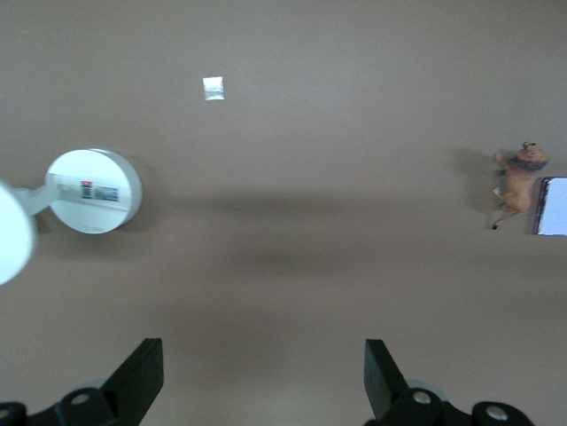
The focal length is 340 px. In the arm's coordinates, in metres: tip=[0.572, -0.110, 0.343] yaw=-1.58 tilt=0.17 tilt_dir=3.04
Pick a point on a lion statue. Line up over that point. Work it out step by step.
Lion statue: at (523, 168)
Where the gripper would land: (282, 197)
Offset right in the picture ≈ 0.309 m
Offset up in the picture ≈ 0.045 m
Picture right, in the arm's axes = (cos(yaw), sin(yaw)) = (cos(-1.58), sin(-1.58)) = (-0.009, -1.000)
Picture up, in the arm's axes = (-sin(yaw), cos(yaw)) = (1.000, -0.009)
Move = offset right · picture right + offset up · picture up = 0.309 · (-0.009, -1.000) + 0.045 · (1.000, -0.009) = (0.042, -0.309) m
Goal = tip + move = (0.572, -0.110) + (0.042, -0.309) = (0.614, -0.419) m
Distance to move = √(0.042² + (-0.309)²) = 0.312 m
Lined up before the move (within 0.02 m)? 0.312 ≥ 0.02, so no
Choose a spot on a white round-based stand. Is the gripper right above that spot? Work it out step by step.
White round-based stand: at (91, 190)
Where the gripper would land: (282, 197)
Offset right in the picture ≈ -0.266 m
Offset up in the picture ≈ 0.021 m
Picture right, in the arm's axes = (cos(yaw), sin(yaw)) = (cos(-1.58), sin(-1.58)) = (-0.009, -1.000)
Picture up, in the arm's axes = (-sin(yaw), cos(yaw)) = (1.000, -0.009)
Move = offset right · picture right + offset up · picture up = -0.266 · (-0.009, -1.000) + 0.021 · (1.000, -0.009) = (0.023, 0.266) m
Goal = tip + move = (0.572, -0.110) + (0.023, 0.266) = (0.595, 0.156) m
Distance to move = √(0.023² + 0.266²) = 0.267 m
Lined up (within 0.02 m)? 0.267 ≥ 0.02, so no
